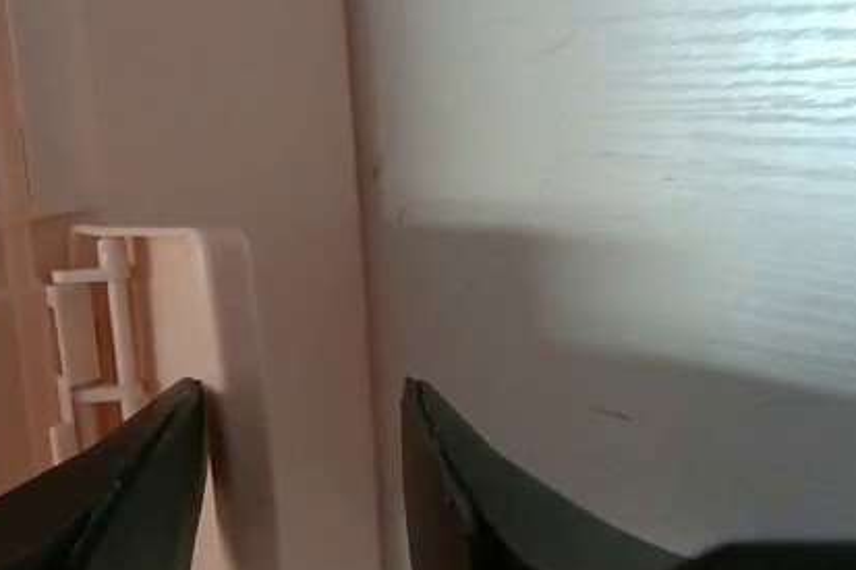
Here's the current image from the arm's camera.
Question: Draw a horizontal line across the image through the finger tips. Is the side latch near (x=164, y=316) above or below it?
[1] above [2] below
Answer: 1

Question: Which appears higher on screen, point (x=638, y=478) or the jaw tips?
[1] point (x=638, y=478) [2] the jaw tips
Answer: 2

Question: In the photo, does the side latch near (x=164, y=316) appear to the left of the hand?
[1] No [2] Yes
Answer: 2

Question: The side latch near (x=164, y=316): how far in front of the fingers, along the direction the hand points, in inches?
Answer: 0.6 in

